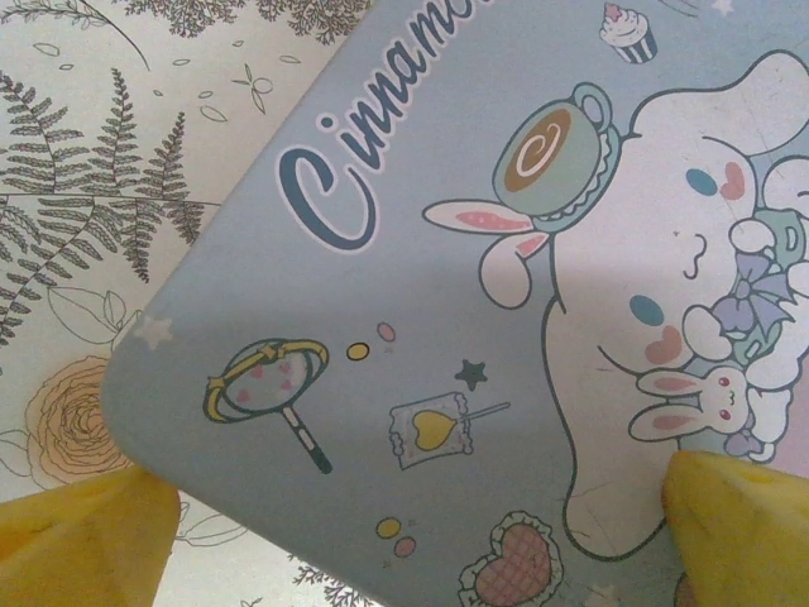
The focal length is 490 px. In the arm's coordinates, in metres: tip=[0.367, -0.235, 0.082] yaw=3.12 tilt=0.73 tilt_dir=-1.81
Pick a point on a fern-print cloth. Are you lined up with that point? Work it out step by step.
Fern-print cloth: at (135, 116)
Going straight down, the gripper lands at: (418, 484)
Error right in the image ≈ -0.086 m
Error up in the image ≈ 0.116 m
Image right, in the arm's axes = (cos(yaw), sin(yaw)) = (cos(3.12), sin(3.12)) = (-1.000, 0.022)
Image up, in the arm's axes = (-sin(yaw), cos(yaw)) = (-0.022, -1.000)
Move = error right * image right + error up * image up = -0.086 * (-1.000, 0.022) + 0.116 * (-0.022, -1.000) = (0.083, -0.118) m
New position = tip + move = (0.367, -0.235) + (0.083, -0.118) = (0.450, -0.353) m
Length of the move = sqrt(0.083^2 + (-0.118)^2) = 0.144 m
Lined up (within 0.02 m)? 0.144 >= 0.02, so no
